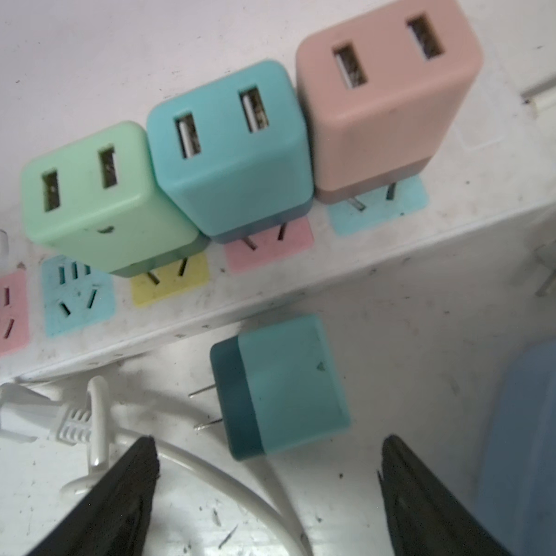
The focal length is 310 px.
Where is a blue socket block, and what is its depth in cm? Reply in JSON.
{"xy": [229, 134], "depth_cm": 7.8}
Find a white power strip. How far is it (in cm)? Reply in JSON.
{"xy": [491, 176], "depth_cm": 10.7}
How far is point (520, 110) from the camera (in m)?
0.110
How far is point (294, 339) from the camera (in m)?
0.114
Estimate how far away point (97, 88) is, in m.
0.197
